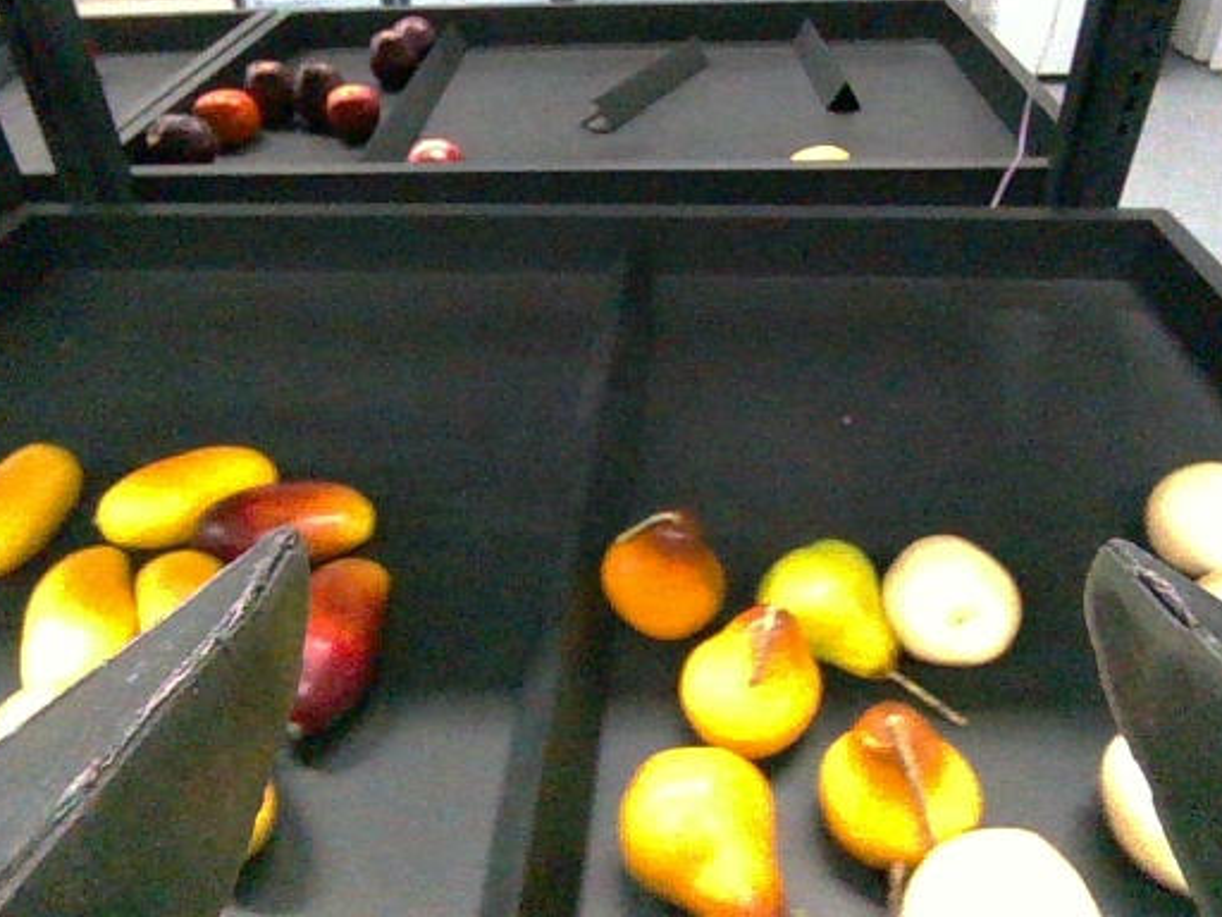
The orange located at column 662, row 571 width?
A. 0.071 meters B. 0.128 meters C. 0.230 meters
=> A
